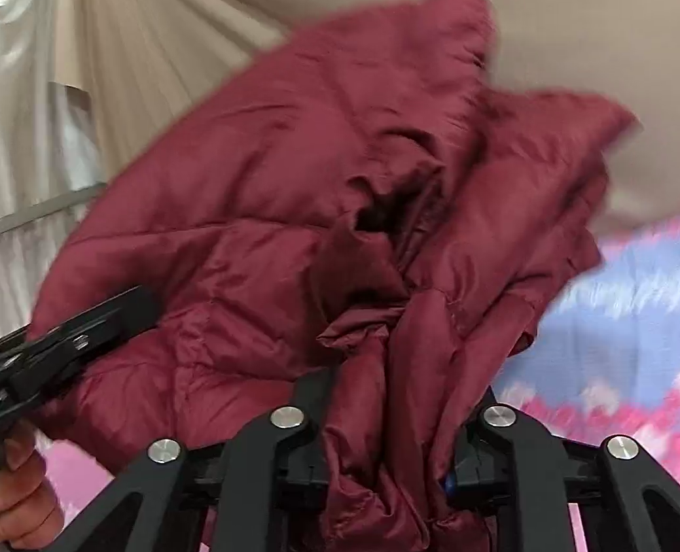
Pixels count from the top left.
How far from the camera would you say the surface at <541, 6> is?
34.9 cm.
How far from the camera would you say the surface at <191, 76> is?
64.3 cm.
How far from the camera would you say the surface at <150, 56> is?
65.4 cm.
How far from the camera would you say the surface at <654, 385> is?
30.5 cm.
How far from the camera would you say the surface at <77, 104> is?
74.5 cm.
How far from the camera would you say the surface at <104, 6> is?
62.2 cm.
